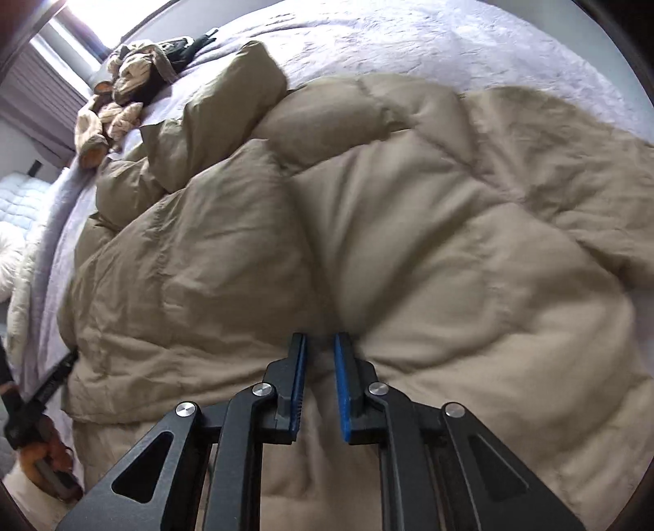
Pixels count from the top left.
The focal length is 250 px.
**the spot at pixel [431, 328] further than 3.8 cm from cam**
Yes

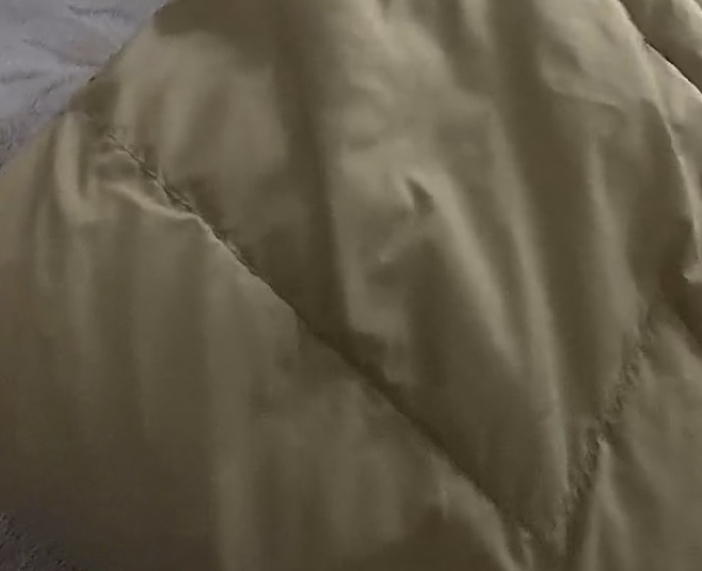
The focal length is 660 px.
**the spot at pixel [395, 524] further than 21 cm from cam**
No

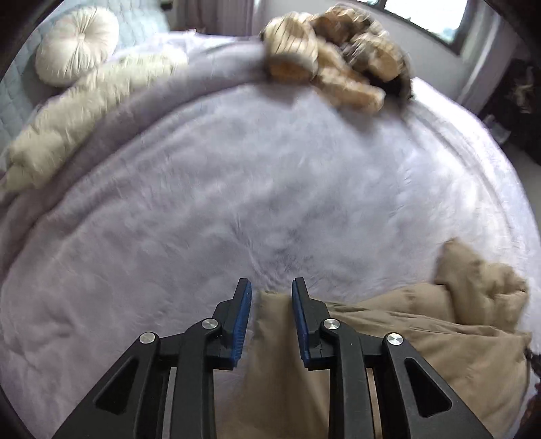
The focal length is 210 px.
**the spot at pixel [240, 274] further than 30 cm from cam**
No

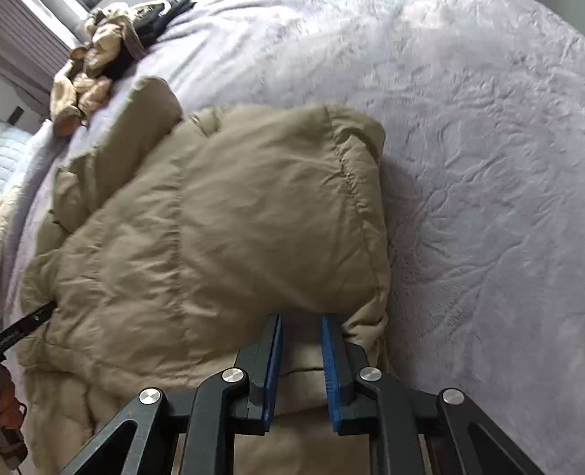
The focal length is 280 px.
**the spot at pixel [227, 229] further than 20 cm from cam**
No

